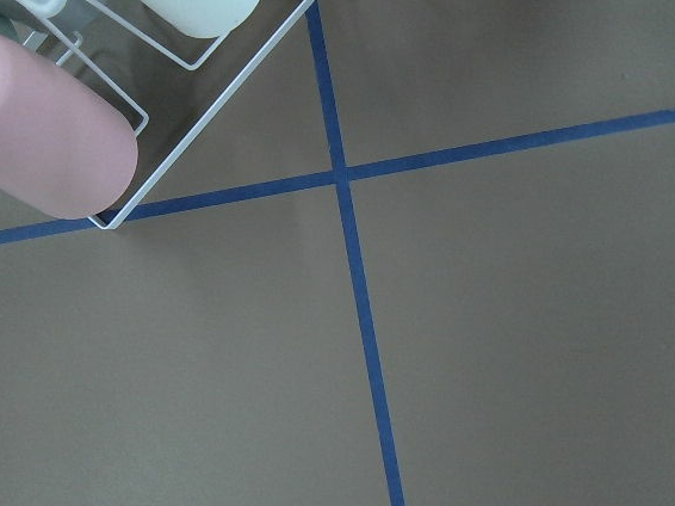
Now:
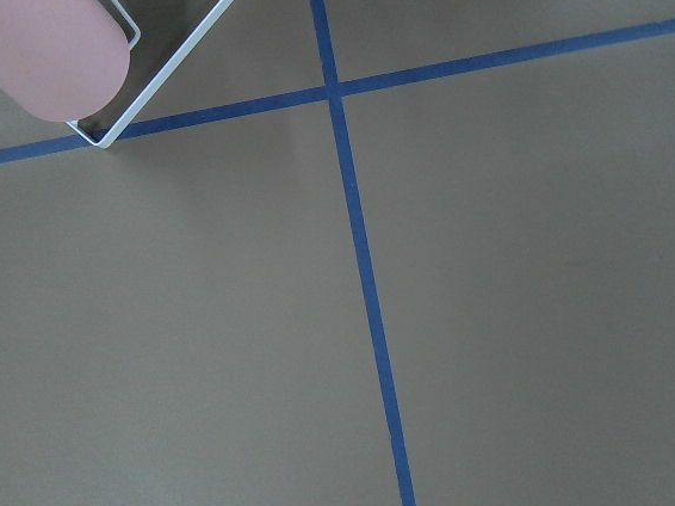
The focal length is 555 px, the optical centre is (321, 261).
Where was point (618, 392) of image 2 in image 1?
[622, 478]
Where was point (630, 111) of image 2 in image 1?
[639, 199]
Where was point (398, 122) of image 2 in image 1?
[406, 207]
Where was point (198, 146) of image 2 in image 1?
[205, 228]
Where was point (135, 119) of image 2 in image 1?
[143, 201]
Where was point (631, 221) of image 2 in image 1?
[639, 309]
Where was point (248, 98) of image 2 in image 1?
[256, 181]
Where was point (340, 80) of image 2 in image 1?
[348, 165]
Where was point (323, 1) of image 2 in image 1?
[332, 86]
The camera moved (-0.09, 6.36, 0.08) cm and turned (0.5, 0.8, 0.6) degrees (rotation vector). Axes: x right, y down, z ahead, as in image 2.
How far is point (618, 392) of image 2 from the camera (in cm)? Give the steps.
In image 1: (622, 478)
Lens distortion: small
With the camera's turn undone = (622, 478) rotated by (-0.5, -0.8, -0.6) degrees = (615, 479)
Shift in y = 479 - 392 = 87 px
Pixels from centre = 479 - 261 = 218 px
Depth = (focal length * move down - pixels from centre * move ahead) / shift = (555 * 6.36 - 218 * 0.08) / 87 = (3529.8 - 17.44) / 87 = 3512.36 / 87 = 40.4 cm
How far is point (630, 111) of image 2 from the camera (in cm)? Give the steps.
In image 1: (639, 199)
Lens distortion: small
With the camera's turn undone = (639, 199) rotated by (-0.5, -0.8, -0.6) degrees = (628, 201)
Shift in y = 201 - 111 = 90 px
Pixels from centre = 201 - 261 = -60 px
Depth = (focal length * move down - pixels from centre * move ahead) / shift = (555 * 6.36 - (-60) * 0.08) / 90 = (3529.8 - (-4.8)) / 90 = 3534.6 / 90 = 39.3 cm
